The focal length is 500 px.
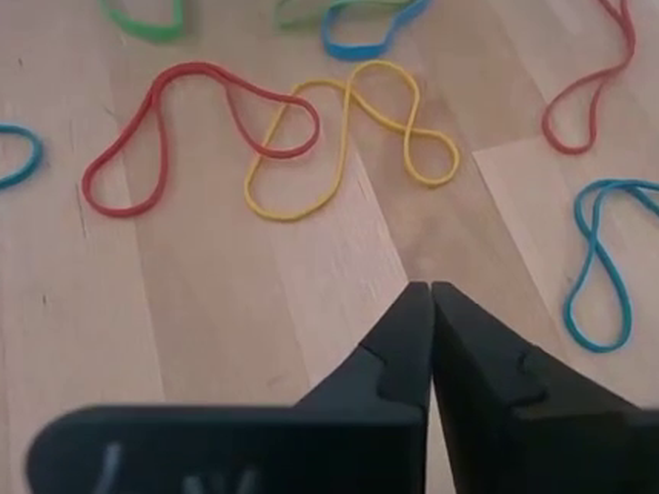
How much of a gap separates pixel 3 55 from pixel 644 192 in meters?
0.287

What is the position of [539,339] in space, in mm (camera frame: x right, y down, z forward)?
(79, 35, 180)

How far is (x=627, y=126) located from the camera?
0.221 metres

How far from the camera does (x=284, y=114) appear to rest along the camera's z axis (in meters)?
0.219

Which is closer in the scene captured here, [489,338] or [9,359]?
[489,338]

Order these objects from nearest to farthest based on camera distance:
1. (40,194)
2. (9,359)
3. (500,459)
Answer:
1. (500,459)
2. (9,359)
3. (40,194)

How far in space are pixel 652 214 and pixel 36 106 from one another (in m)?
0.266

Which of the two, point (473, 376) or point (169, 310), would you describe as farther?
point (169, 310)

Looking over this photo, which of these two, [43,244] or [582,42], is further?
[582,42]

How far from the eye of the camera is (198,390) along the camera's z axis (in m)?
0.173

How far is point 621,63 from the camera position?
0.237 m

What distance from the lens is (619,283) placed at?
0.188m

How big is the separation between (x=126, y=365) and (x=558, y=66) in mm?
231

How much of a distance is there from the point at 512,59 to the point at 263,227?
0.487 feet

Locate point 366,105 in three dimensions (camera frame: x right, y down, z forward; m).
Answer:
(0.017, -0.063, 0.220)

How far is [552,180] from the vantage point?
0.209 meters

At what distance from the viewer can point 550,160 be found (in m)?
0.213

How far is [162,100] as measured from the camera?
0.724 feet

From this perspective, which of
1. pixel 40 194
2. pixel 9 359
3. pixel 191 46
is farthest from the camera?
pixel 191 46

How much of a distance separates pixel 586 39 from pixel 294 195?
0.175 m

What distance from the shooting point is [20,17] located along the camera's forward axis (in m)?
0.237

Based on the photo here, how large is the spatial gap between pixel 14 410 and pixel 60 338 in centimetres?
2.5

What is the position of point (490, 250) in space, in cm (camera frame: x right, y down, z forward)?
(6.5, 0.2, 19.5)
